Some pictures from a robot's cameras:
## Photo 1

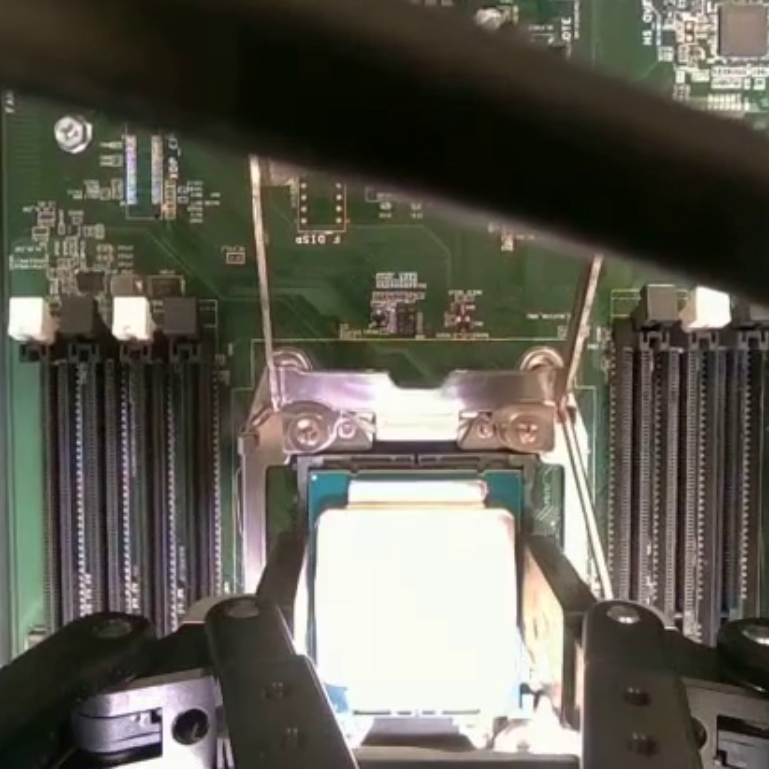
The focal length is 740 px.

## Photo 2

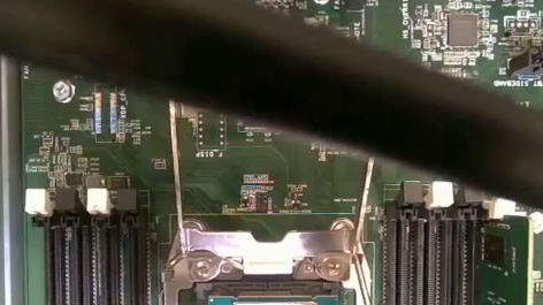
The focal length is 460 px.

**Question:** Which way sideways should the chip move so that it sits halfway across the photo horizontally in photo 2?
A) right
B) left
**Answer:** B

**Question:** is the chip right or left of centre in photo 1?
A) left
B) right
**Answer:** B

